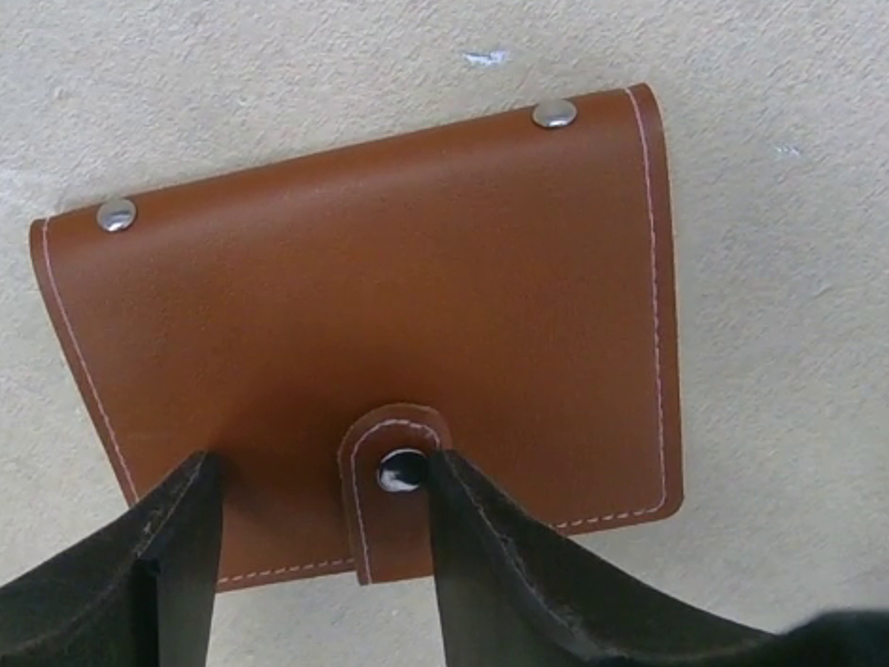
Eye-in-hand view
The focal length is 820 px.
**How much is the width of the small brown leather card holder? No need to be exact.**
roughly 10 centimetres

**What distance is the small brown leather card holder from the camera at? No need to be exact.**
roughly 14 centimetres

